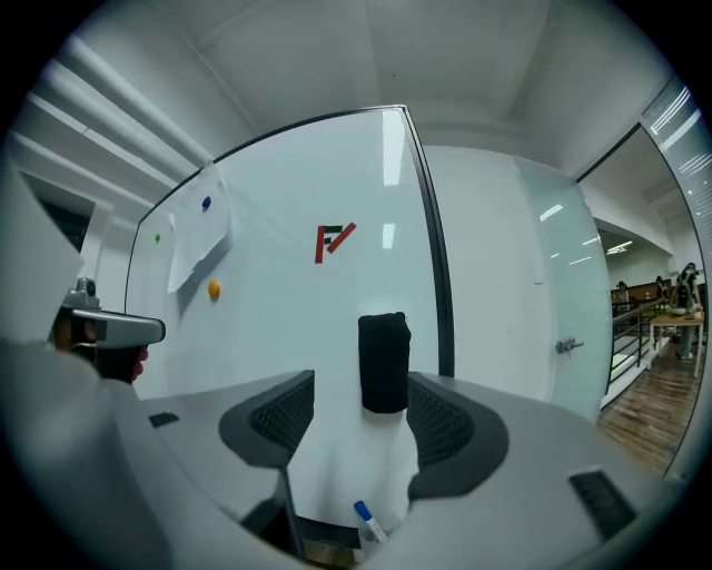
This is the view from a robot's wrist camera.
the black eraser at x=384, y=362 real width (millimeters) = 58
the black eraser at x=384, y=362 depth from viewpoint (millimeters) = 183
